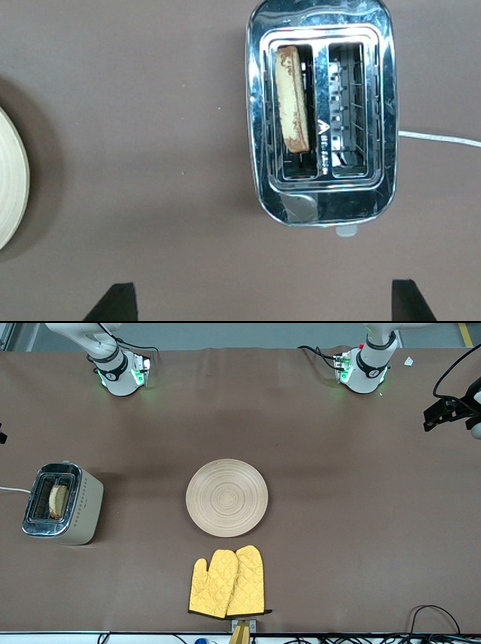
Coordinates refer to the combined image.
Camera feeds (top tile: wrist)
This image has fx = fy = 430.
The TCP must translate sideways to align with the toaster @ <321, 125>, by 4 centimetres to the right.
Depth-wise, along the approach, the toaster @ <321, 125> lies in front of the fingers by 29 centimetres.
